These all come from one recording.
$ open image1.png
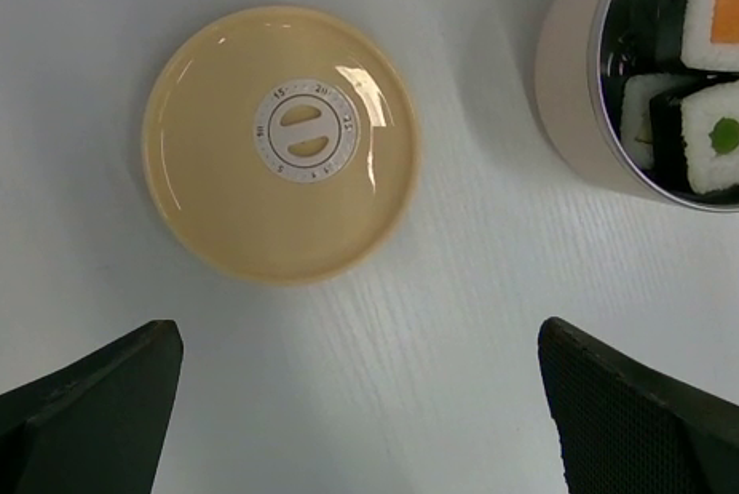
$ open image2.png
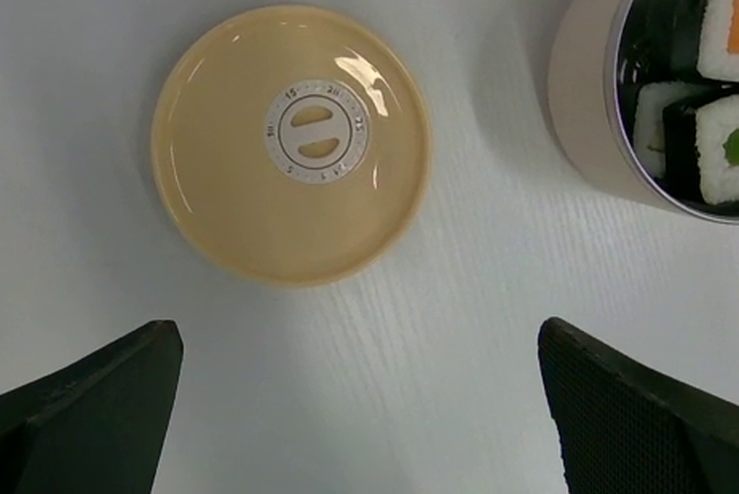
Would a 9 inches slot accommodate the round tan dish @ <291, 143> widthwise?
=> yes
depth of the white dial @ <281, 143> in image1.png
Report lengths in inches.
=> 10.3
